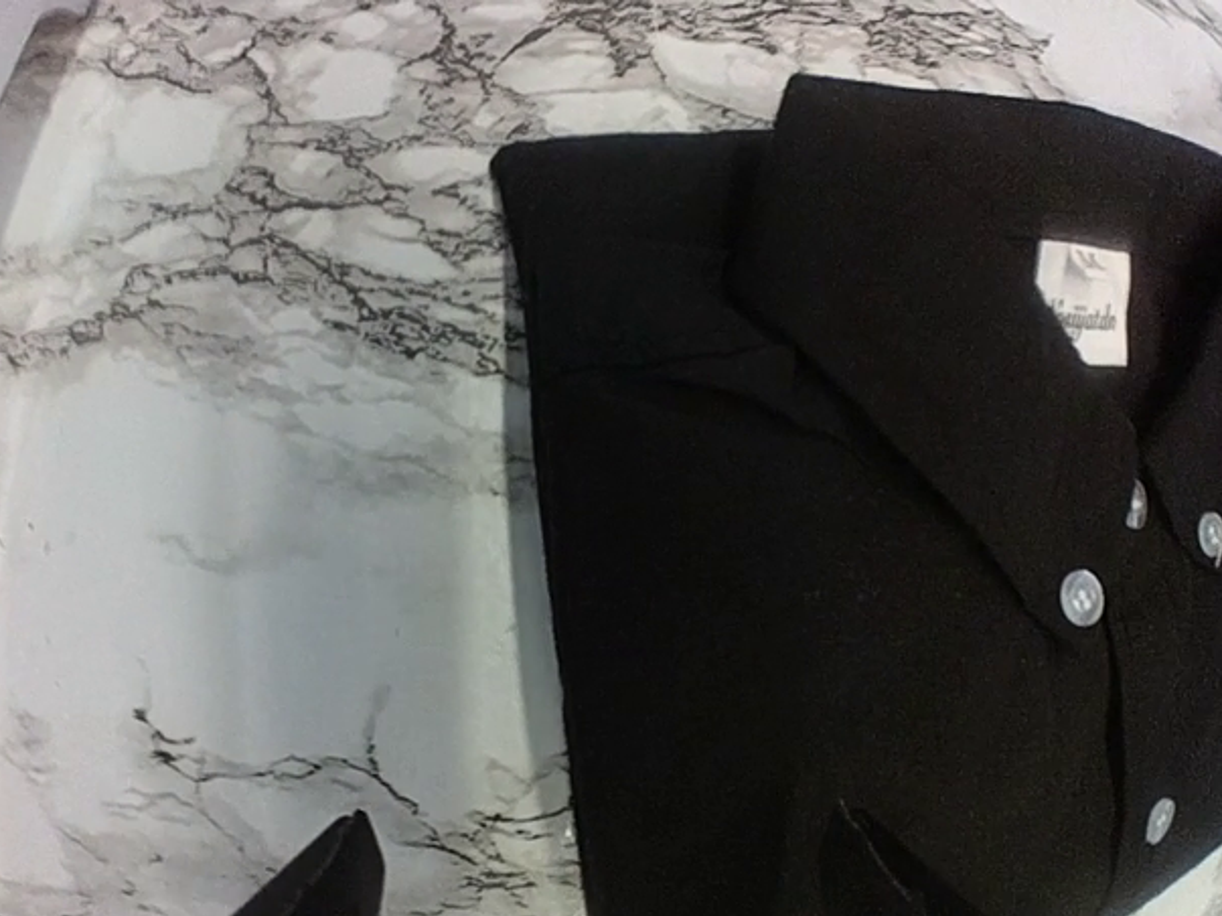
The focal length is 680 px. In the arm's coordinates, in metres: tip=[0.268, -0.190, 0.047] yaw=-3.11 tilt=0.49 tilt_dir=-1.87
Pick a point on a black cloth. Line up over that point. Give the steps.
Black cloth: pixel (835, 456)
Spot straight below the gripper: (569, 768)
Gap right in the image ≈ 0.053 m
Gap up in the image ≈ 0.061 m
Image right, in the arm's axes = (cos(yaw), sin(yaw)) = (cos(-3.11), sin(-3.11)) = (-1.000, -0.032)
Image up, in the arm's axes = (-sin(yaw), cos(yaw)) = (0.032, -1.000)
Move = gap right × image right + gap up × image up = 0.053 × (-1.000, -0.032) + 0.061 × (0.032, -1.000) = (-0.051, -0.063) m
New position = tip + move = (0.268, -0.190) + (-0.051, -0.063) = (0.217, -0.253) m
Length of the move = √((-0.051)² + (-0.063)²) = 0.081 m
Lined up before the move (within 0.02 m)? 0.081 ≥ 0.02, so no
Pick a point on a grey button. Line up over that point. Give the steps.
Grey button: pixel (1079, 592)
Spot straight below the gripper: (569, 768)
Gap right in the image ≈ 0.108 m
Gap up in the image ≈ 0.032 m
Image right, in the arm's axes = (cos(yaw), sin(yaw)) = (cos(-3.11), sin(-3.11)) = (-1.000, -0.032)
Image up, in the arm's axes = (-sin(yaw), cos(yaw)) = (0.032, -1.000)
Move = gap right × image right + gap up × image up = 0.108 × (-1.000, -0.032) + 0.032 × (0.032, -1.000) = (-0.107, -0.035) m
New position = tip + move = (0.268, -0.190) + (-0.107, -0.035) = (0.161, -0.225) m
Length of the move = √((-0.107)² + (-0.035)²) = 0.113 m
Lined up before the move (within 0.02 m)? 0.113 ≥ 0.02, so no
